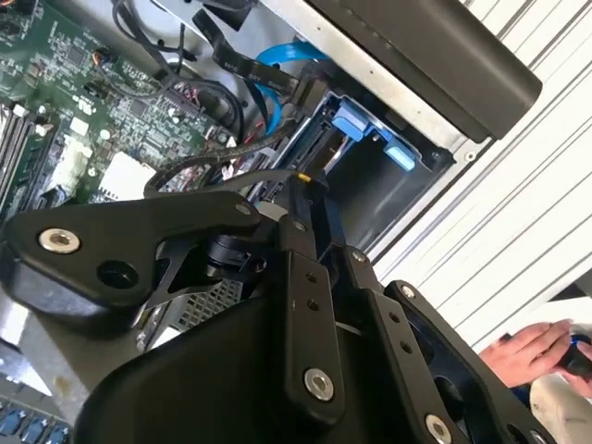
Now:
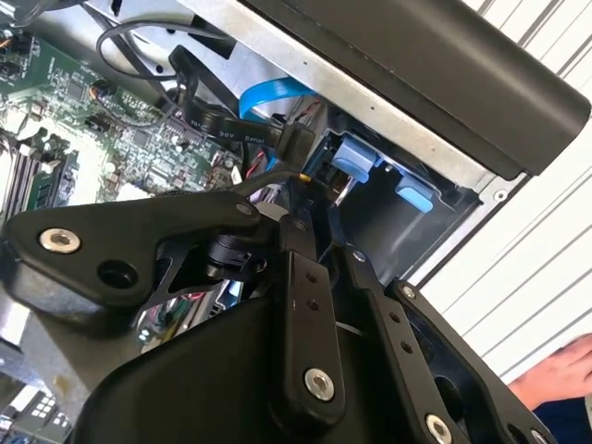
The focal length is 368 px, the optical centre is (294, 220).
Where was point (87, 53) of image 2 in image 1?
[90, 20]
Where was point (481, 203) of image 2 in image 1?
[454, 162]
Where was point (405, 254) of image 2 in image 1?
[387, 214]
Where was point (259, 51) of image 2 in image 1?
[281, 14]
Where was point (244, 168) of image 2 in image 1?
[240, 139]
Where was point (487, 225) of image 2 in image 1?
[453, 211]
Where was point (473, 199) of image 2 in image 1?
[448, 159]
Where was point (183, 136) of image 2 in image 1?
[180, 109]
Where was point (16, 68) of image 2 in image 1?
[16, 29]
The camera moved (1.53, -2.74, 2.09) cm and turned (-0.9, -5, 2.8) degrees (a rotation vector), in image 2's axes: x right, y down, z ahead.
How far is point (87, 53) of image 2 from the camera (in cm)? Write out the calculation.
Same point in image 1: (90, 20)
Lens distortion: small
Corrected for the turn = (90, 20) rotated by (0.9, 5, -2.8) degrees = (120, 31)
Parallax in x = 120 - 87 = 33 px
Pixels from centre = 120 - 294 = -174 px
Depth = (focal length * move right - pixels from centre * move ahead) / parallax = (368 * 1.53 - (-174) * 2.09) / 33 = (563.04 - (-363.66)) / 33 = 926.7 / 33 = 28.1 cm
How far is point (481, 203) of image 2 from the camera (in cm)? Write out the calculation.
Same point in image 1: (454, 162)
Lens distortion: small
Corrected for the turn = (454, 162) rotated by (0.9, 5, -2.8) degrees = (491, 144)
Parallax in y = 144 - 203 = -59 px
Pixels from centre = 144 - 220 = -76 px
Depth = (focal length * move down - pixels from centre * move ahead) / parallax = (368 * (-2.74) - (-76) * 2.09) / (-59) = (-1008.32 - (-158.84)) / (-59) = -849.48 / (-59) = 14.4 cm
